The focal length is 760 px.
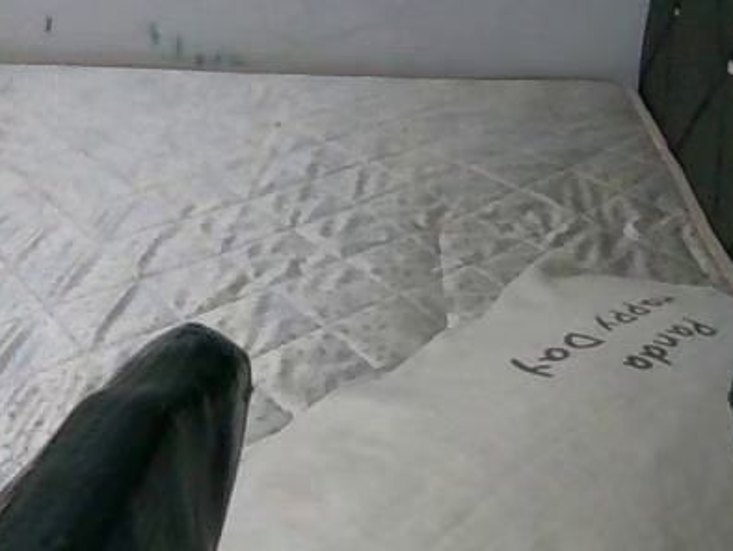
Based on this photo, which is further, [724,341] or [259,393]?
[259,393]

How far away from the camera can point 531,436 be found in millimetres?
382

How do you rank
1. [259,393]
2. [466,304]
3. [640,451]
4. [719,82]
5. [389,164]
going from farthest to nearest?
[389,164] → [719,82] → [466,304] → [259,393] → [640,451]

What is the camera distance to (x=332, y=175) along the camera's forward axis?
3.390 ft

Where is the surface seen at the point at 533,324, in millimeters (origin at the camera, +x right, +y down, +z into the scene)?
(111, 33, 494)

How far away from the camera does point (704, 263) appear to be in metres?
0.823

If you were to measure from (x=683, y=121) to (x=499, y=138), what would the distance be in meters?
0.259

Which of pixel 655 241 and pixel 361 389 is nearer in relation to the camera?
pixel 361 389

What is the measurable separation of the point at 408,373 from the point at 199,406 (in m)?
0.405

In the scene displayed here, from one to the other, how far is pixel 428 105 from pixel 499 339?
813 millimetres

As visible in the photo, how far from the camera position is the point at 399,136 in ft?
3.725

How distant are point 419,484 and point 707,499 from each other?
14.1 centimetres

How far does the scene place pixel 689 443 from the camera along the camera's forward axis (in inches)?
14.75

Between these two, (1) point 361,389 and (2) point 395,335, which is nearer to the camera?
(1) point 361,389

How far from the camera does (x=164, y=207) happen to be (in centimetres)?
97.1

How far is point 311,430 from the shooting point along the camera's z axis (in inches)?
17.35

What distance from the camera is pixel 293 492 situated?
38.7cm

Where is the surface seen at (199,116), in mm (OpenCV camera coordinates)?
(-254, -243, 1220)

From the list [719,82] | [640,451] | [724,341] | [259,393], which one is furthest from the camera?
[719,82]

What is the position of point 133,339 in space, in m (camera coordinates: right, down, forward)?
(-0.221, 0.063, 0.744)

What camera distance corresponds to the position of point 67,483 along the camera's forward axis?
65 mm

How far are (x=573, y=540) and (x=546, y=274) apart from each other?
0.320 meters

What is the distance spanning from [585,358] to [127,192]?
732 mm
